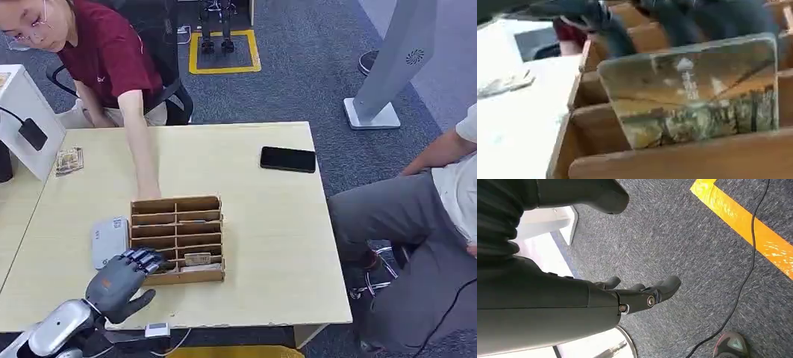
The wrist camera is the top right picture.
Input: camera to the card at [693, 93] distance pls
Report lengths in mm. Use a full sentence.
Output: The camera is separated from the card at [693, 93] by 122 millimetres.
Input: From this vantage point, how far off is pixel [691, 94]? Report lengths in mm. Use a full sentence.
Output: Relative to the camera, pixel [691, 94] sits at a depth of 122 millimetres.
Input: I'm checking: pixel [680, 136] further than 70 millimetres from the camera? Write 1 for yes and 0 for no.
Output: 1
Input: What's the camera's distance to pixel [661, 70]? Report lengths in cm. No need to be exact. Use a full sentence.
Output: The z-distance from the camera to pixel [661, 70] is 12 centimetres.
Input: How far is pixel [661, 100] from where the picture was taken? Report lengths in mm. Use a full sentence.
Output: Pixel [661, 100] lies at roughly 126 millimetres from the camera.
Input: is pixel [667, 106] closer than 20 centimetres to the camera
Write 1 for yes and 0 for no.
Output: 1
